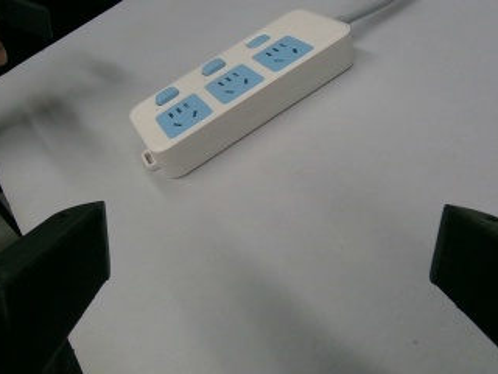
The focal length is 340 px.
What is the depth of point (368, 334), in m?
0.143
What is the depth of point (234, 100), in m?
0.223
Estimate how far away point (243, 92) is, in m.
0.225
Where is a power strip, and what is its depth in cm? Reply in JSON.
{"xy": [245, 86], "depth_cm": 22.9}
